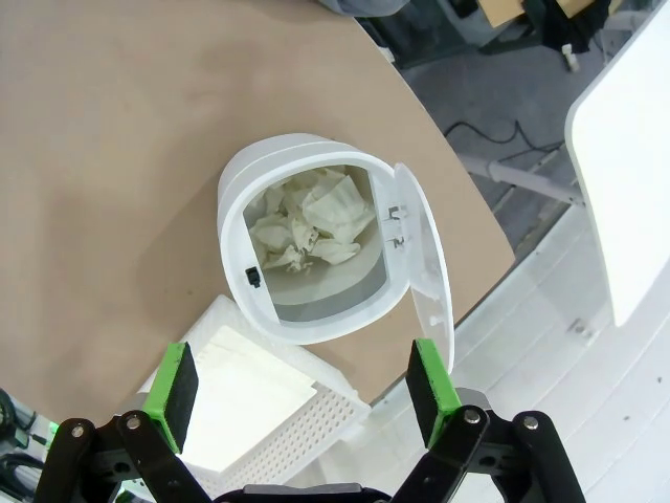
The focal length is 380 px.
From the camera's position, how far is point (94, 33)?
24.1cm

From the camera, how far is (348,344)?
0.46 m

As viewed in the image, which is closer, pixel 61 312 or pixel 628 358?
pixel 61 312

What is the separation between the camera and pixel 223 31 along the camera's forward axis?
280 millimetres

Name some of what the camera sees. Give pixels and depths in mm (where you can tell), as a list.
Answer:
- white mesh basket (334, 407)
- open white bin (237, 190): 227 mm

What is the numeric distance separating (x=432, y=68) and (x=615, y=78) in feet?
2.87

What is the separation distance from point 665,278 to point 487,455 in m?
1.60

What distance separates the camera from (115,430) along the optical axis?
8.6cm

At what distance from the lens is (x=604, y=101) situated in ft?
1.46

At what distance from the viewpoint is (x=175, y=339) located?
38.4 cm

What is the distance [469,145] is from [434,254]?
4.513 ft

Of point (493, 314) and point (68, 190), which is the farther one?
point (493, 314)

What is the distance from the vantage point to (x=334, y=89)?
33.2 cm

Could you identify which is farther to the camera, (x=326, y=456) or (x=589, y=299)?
(x=326, y=456)

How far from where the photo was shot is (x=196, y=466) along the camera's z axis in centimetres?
46.6

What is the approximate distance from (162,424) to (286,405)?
0.40 metres

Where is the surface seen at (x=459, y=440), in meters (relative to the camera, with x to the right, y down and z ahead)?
(0.031, 0.045, 0.085)

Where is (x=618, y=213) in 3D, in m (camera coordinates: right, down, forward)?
(0.509, -0.086, 0.551)
